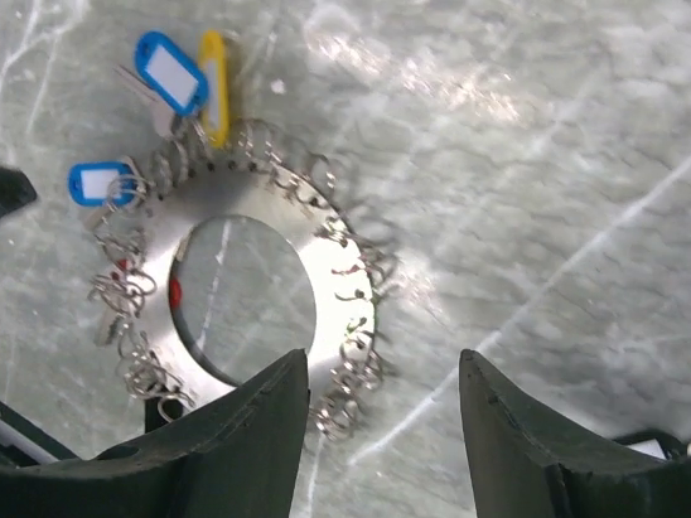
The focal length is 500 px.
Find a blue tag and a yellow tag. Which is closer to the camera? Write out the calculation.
Blue tag: pixel (91, 179), depth ≈ 25.7 cm
Yellow tag: pixel (211, 47), depth ≈ 21.2 cm
Depths: 21.2 < 25.7
Closer: yellow tag
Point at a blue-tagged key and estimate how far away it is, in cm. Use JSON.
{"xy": [164, 66], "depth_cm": 22.6}
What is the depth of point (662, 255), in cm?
17.2
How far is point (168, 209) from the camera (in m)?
0.247
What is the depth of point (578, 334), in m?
0.188
